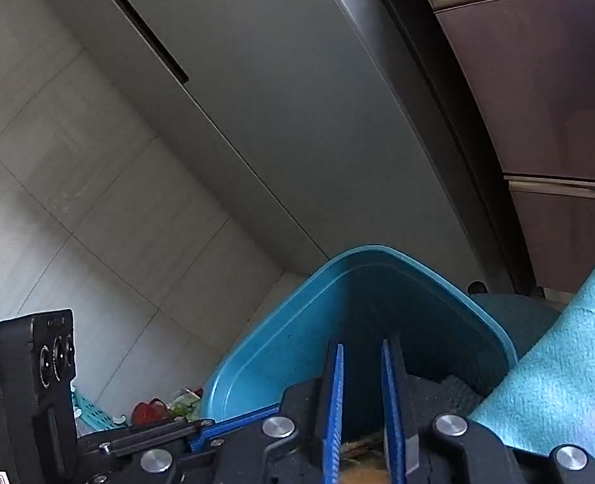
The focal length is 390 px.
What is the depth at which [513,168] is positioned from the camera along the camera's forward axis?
55.6 centimetres

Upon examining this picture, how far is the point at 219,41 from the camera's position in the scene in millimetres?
603

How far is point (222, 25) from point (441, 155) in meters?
0.41

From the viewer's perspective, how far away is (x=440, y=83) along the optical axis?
0.52 m

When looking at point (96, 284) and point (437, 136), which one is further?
point (96, 284)

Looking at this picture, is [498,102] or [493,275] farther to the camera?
[493,275]

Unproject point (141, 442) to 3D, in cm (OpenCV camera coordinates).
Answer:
(-9.2, 11.0, 19.0)

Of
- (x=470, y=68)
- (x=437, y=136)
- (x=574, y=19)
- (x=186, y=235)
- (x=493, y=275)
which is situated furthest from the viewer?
(x=186, y=235)

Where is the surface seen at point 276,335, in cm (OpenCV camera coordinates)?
(-1.8, 7.5, 31.1)

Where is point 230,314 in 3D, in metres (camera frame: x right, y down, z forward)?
(-0.250, 0.262, 1.411)

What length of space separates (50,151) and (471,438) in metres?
1.25

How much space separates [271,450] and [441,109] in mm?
561

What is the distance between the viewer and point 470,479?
2.19 inches

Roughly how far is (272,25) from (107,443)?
53.3 centimetres

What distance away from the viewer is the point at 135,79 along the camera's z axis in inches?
36.81

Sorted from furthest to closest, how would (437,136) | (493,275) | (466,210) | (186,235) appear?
(186,235), (493,275), (466,210), (437,136)

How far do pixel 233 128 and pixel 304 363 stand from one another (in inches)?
24.83

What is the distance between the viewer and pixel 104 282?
3.736 feet

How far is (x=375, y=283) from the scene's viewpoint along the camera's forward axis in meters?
0.30

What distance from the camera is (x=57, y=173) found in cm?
101.3

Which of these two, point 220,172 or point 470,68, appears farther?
point 220,172

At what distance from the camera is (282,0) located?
0.45 metres

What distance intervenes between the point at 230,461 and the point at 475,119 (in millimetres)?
628
